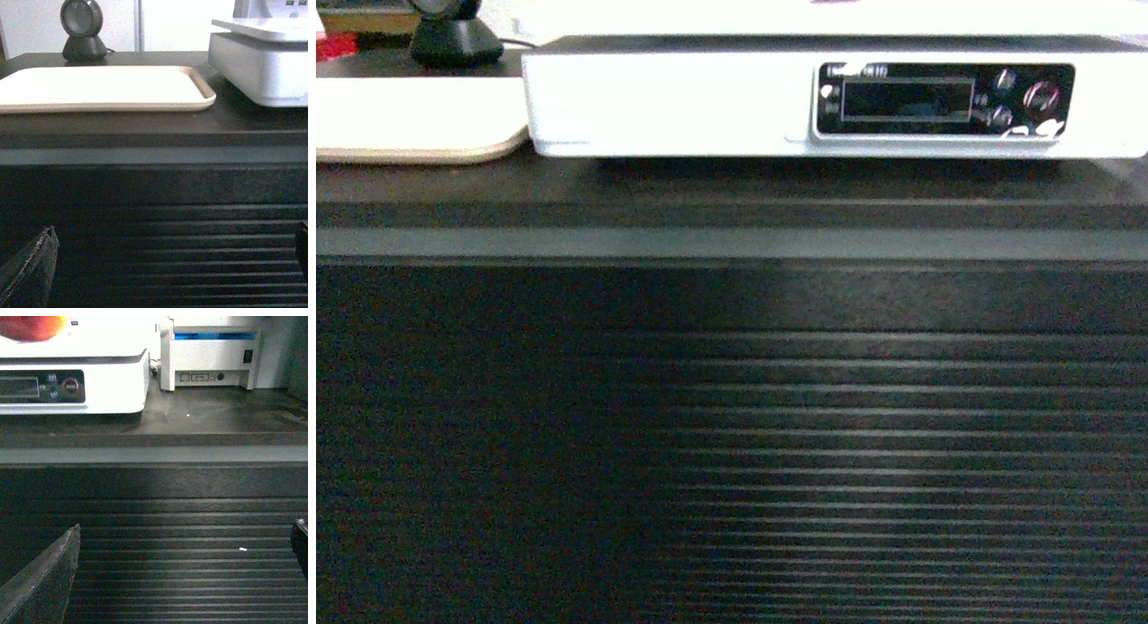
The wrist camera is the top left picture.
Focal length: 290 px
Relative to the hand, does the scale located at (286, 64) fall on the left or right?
The scale located at (286, 64)? right.

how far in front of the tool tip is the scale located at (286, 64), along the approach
227 mm along the approach axis.

